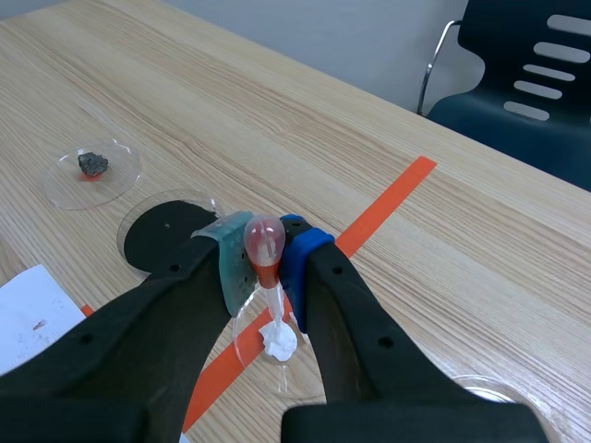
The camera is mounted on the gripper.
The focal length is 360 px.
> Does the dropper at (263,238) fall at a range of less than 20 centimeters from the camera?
Yes.
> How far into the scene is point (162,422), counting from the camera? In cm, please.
7.2 centimeters.
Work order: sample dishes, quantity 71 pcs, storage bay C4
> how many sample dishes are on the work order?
The work order lists 71 pcs of sample dishes.
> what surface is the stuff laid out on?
light wood-grain tabletop
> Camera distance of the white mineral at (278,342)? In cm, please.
24.4 centimeters.
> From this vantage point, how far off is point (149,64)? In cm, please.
48.8 centimeters.
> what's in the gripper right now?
a clear dropper with reddish liquid
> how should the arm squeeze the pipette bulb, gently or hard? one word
Gently
